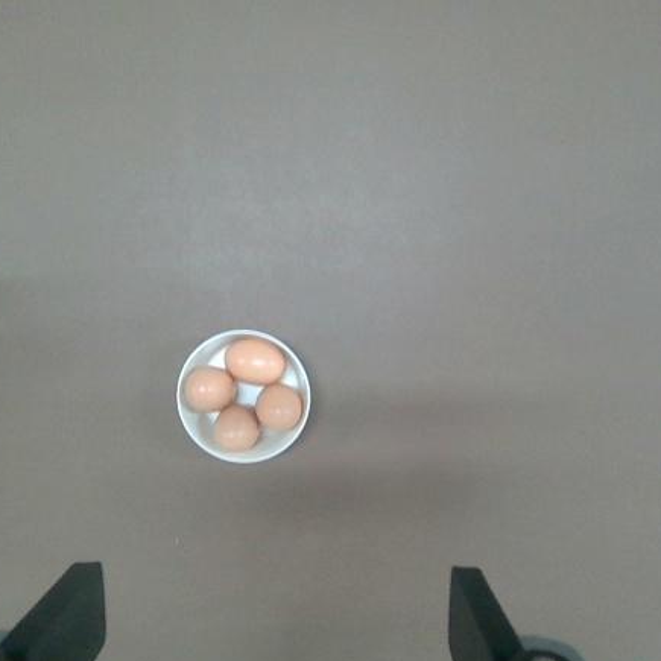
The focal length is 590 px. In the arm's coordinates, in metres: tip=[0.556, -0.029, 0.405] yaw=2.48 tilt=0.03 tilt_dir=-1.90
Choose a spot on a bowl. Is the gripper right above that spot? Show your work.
Bowl: pixel (275, 441)
Going straight down, the gripper lands at: (309, 396)
Offset right in the picture ~ -0.031 m
Offset up in the picture ~ -0.041 m
Picture right, in the arm's axes = (cos(yaw), sin(yaw)) = (cos(2.48), sin(2.48)) = (-0.789, 0.614)
Picture up, in the arm's axes = (-sin(yaw), cos(yaw)) = (-0.614, -0.789)
Move = offset right * picture right + offset up * picture up = -0.031 * (-0.789, 0.614) + (-0.041) * (-0.614, -0.789) = (0.050, 0.013) m
Target = tip + move = (0.556, -0.029) + (0.050, 0.013) = (0.606, -0.016) m
Distance to move = sqrt(0.050**2 + 0.013**2) = 0.052 m
Lined up (within 0.02 m)? 0.052 >= 0.02, so no
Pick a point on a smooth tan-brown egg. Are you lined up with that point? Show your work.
Smooth tan-brown egg: pixel (278, 401)
Going straight down, the gripper lands at: (309, 396)
Offset right in the picture ~ -0.027 m
Offset up in the picture ~ -0.002 m
Picture right, in the arm's axes = (cos(yaw), sin(yaw)) = (cos(2.48), sin(2.48)) = (-0.789, 0.614)
Picture up, in the arm's axes = (-sin(yaw), cos(yaw)) = (-0.614, -0.789)
Move = offset right * picture right + offset up * picture up = -0.027 * (-0.789, 0.614) + (-0.002) * (-0.614, -0.789) = (0.023, -0.015) m
Target = tip + move = (0.556, -0.029) + (0.023, -0.015) = (0.579, -0.044) m
Distance to move = sqrt(0.023**2 + (-0.015)**2) = 0.027 m
Lined up (within 0.02 m)? 0.027 >= 0.02, so no
